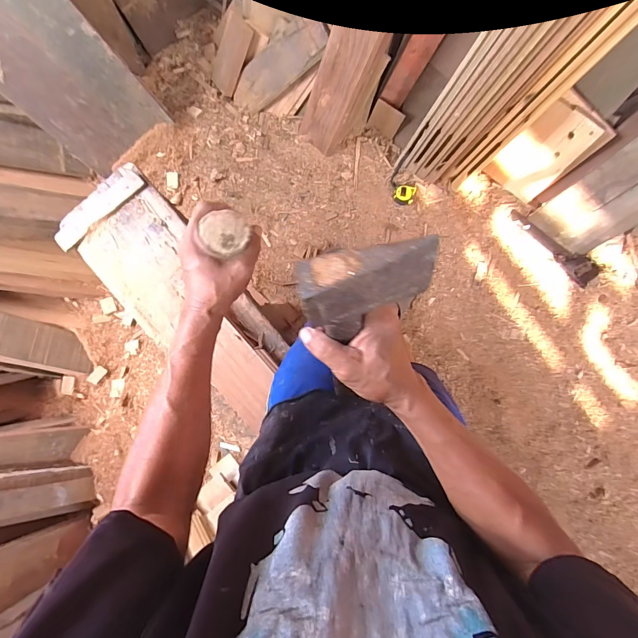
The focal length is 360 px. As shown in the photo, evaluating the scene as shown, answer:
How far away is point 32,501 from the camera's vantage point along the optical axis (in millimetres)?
794

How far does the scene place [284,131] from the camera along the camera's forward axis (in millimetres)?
1209

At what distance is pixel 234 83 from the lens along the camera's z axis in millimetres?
1184

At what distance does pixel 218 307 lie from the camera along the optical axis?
0.410 m

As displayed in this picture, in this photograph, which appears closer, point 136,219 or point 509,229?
point 136,219

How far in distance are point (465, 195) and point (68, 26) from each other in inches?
47.37

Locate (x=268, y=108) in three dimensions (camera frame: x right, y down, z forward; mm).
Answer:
(-166, -698, 1203)

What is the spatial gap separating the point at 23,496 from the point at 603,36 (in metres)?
1.558

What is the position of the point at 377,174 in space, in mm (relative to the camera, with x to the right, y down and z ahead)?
(200, -492, 1236)

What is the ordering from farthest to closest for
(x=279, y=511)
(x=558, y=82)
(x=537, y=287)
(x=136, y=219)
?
(x=537, y=287) → (x=558, y=82) → (x=136, y=219) → (x=279, y=511)

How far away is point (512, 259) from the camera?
49.63 inches

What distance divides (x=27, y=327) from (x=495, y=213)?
1436 mm

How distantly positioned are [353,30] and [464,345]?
0.965m

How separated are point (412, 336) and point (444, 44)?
2.824ft

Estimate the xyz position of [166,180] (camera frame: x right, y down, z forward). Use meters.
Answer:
(-0.491, -0.444, 1.163)

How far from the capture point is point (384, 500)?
1.165ft

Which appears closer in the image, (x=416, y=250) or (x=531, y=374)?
(x=416, y=250)

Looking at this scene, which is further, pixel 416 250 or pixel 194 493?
pixel 194 493

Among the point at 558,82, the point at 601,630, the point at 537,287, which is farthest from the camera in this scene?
the point at 537,287

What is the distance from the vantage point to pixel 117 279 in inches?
26.23

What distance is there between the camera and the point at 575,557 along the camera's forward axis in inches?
12.13

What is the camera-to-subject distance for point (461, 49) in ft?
3.265

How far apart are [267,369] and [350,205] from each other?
78.3cm
